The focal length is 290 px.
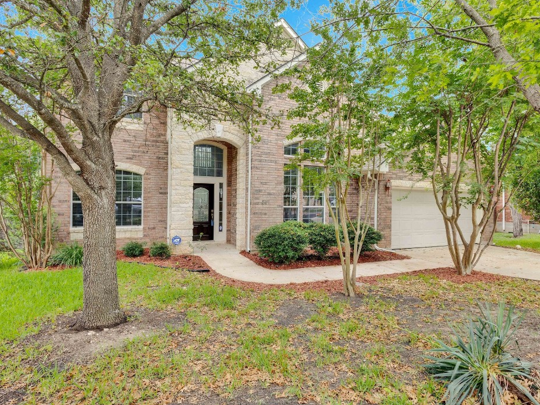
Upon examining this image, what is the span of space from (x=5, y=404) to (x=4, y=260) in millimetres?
8035

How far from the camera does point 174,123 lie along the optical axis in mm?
8824

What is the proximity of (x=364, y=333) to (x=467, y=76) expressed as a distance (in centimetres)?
494

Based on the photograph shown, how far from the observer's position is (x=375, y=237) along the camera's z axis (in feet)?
27.6

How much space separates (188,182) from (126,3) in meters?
5.23

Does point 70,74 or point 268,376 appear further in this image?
point 70,74

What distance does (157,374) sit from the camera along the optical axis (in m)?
2.86

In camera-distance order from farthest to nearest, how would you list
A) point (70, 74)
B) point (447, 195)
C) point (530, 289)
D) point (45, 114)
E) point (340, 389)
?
point (447, 195)
point (530, 289)
point (70, 74)
point (45, 114)
point (340, 389)

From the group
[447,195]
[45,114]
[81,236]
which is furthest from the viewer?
[81,236]

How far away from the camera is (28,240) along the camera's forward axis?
24.0 ft

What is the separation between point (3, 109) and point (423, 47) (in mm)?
5176

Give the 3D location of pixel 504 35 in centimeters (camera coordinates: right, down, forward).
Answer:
(292, -207, 353)

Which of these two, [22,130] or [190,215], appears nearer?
[22,130]

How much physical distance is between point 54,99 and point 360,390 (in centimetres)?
423

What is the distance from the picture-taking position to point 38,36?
13.2 ft

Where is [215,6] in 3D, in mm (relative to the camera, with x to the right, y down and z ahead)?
(-874, -3153, 4720)

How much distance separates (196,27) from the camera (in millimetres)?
4650

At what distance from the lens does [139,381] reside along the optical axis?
2.72 m

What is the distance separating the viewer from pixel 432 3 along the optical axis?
4866 millimetres

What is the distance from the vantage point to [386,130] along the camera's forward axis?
533cm

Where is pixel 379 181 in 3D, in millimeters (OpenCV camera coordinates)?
(3965, -750, 10387)

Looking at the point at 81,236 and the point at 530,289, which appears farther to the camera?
the point at 81,236

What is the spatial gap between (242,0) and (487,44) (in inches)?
143
